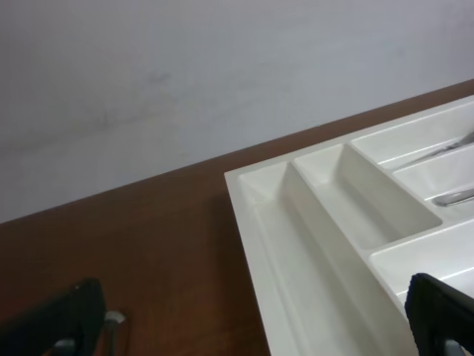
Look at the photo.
Suppose the robot wants the spoon at (448, 199) to leave its view as fast as possible. Should it rotate the camera left or right? Answer: Left
To close up the packing gap between the gripper and the spoon at (448, 199), which direction should the spoon at (448, 199) be pushed, as seen from the camera, right or left? Answer: Left
If arms enter from the left and right edges of the photo and the nearer arm always does the grasp, should the right arm take the tray at (339, 268)? Answer: Yes
